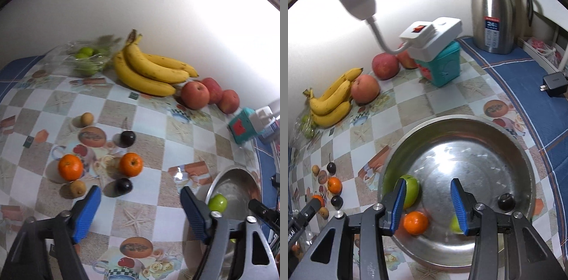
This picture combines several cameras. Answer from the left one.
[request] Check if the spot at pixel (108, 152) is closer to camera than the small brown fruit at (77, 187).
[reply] No
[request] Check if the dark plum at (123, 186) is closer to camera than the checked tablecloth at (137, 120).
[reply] Yes
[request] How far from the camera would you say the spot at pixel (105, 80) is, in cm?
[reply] The camera is 30.2 cm from the spot at pixel (105, 80).
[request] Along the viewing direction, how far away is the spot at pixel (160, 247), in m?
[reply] Looks like 0.162 m.
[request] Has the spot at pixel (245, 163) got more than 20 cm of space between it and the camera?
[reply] Yes
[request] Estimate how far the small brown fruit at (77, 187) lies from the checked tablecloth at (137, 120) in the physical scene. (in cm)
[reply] It comes to 16.3 cm.
